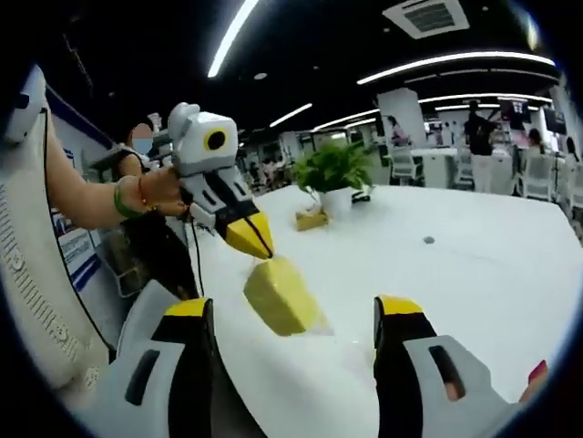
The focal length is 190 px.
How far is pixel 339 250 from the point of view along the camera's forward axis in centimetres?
58.1

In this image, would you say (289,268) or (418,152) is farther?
(418,152)

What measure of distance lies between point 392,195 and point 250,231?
0.961 m

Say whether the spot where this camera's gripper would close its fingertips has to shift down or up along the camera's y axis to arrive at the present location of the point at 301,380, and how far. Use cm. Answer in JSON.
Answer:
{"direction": "down", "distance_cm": 20.0}

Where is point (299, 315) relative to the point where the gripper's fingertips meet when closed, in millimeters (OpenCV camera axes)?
(-5, 43, 44)

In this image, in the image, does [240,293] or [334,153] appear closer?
[240,293]

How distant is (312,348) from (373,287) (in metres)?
0.192

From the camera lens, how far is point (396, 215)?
0.697 m

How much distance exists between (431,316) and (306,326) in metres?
0.263

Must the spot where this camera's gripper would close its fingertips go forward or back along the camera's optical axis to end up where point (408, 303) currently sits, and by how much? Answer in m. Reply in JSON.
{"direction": "back", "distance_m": 0.045}

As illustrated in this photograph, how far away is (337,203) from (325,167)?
0.524 ft

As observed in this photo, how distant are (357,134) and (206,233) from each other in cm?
500.0

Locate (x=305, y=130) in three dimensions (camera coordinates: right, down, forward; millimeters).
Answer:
(365, -2478, 5185)

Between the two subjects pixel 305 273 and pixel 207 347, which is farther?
pixel 305 273

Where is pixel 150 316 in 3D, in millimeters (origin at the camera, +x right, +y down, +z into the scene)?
(-262, 185, 246)

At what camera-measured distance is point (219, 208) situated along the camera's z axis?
7.62 inches

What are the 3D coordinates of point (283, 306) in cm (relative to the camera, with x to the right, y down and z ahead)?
(-0.9, 9.0, 17.6)

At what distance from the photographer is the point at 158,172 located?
21.6cm

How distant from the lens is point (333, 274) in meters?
0.475

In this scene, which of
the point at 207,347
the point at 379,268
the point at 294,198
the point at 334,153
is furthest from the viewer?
the point at 294,198

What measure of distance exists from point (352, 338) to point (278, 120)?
5.650 m

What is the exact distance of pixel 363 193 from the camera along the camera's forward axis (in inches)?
40.10

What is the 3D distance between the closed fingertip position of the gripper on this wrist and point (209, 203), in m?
0.138

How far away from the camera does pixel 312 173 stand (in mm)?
785

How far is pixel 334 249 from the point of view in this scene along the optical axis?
59.2cm

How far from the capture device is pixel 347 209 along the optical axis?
2.743 feet

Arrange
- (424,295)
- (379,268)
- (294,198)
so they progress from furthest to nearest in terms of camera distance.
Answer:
(294,198), (379,268), (424,295)
